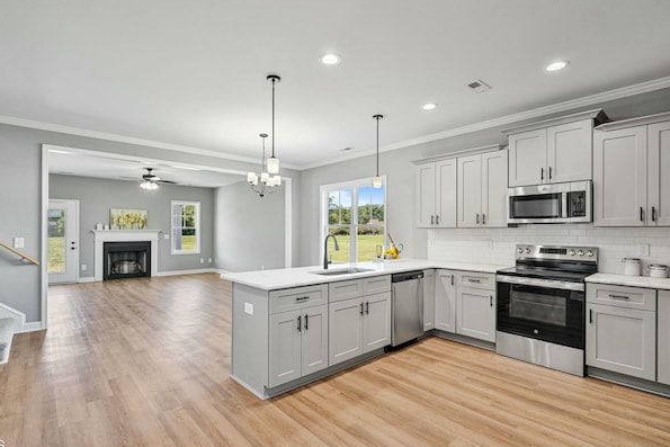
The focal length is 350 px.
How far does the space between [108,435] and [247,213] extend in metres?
7.19

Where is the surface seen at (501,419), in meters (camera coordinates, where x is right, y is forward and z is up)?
(1.19, 2.47, -1.40)

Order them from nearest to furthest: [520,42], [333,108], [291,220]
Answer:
[520,42] < [333,108] < [291,220]

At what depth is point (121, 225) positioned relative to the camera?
9.26 metres

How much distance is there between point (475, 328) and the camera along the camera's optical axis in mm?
3958

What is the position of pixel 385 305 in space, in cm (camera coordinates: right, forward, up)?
(54, 371, -88)

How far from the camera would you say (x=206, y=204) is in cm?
1073

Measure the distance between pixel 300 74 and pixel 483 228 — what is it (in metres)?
2.82

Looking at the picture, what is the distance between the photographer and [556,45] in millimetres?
2709

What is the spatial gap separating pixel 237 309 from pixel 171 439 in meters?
1.08

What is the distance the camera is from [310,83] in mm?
3361

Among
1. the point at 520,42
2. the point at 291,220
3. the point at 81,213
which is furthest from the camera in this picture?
the point at 81,213

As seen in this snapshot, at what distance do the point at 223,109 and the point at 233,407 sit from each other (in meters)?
3.14

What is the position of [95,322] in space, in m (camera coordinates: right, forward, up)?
(-3.48, 4.91, -1.44)

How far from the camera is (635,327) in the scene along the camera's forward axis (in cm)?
296

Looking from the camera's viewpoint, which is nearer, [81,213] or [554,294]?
[554,294]

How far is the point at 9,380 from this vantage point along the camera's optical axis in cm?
299

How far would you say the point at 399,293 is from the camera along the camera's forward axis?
3861 millimetres

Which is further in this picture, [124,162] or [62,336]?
[124,162]

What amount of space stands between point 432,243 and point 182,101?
3720mm

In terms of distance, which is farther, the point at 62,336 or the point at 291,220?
the point at 291,220

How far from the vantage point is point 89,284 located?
27.3 feet

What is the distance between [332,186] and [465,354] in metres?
3.97
